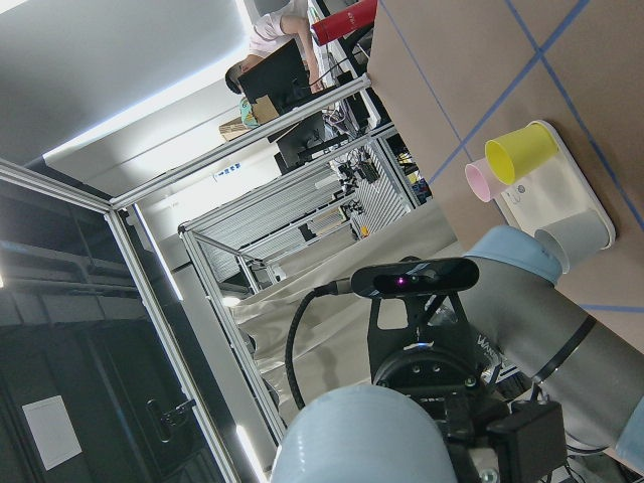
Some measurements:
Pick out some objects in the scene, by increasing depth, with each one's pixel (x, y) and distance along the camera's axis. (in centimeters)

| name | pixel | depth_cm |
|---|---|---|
| white cup | [574, 238] | 66.4 |
| yellow cup | [511, 156] | 67.9 |
| white tray | [556, 190] | 75.9 |
| pink cup | [480, 178] | 81.2 |
| red cylinder | [338, 28] | 132.9 |
| black computer monitor | [282, 75] | 222.7 |

